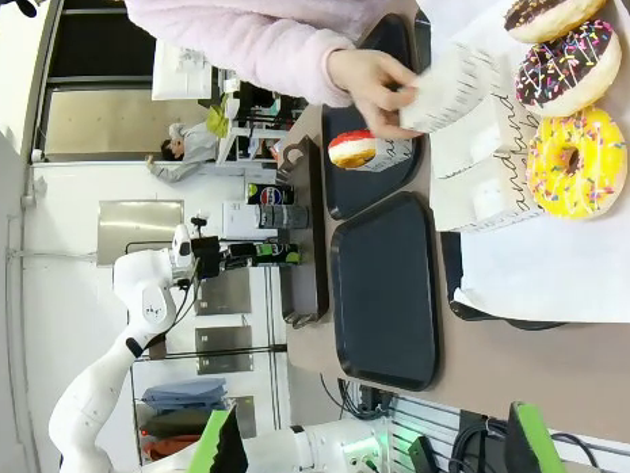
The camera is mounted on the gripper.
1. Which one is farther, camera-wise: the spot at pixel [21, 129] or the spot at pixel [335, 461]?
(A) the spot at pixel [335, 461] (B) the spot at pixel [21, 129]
(B)
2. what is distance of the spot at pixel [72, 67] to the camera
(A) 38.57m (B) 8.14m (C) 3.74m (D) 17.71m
(C)
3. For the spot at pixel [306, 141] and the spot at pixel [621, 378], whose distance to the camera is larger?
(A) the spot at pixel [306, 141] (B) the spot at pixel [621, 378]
(A)
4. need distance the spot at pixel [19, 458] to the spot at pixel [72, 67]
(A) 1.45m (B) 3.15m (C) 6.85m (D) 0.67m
(B)
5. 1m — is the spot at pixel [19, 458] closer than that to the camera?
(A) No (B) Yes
(A)
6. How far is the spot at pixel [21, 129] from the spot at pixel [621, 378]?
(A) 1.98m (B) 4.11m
(B)
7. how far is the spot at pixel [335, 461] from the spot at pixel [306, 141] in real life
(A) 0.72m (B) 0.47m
(A)
